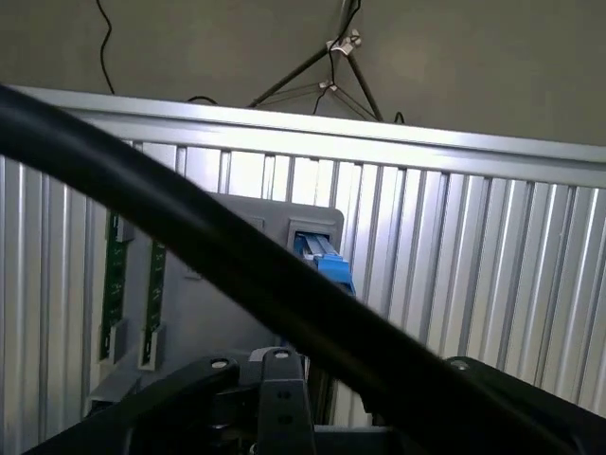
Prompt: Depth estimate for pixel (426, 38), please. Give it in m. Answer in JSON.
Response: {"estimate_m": 1.161}

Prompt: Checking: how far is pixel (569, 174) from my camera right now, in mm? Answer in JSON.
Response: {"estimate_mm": 344}

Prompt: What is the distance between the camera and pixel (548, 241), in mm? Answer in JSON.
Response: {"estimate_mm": 349}

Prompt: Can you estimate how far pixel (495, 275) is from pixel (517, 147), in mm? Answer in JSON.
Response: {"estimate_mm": 120}

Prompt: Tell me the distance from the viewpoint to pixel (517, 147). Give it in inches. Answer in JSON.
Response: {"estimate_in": 13.3}

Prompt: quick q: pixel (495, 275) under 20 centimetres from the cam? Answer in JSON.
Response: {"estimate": false}

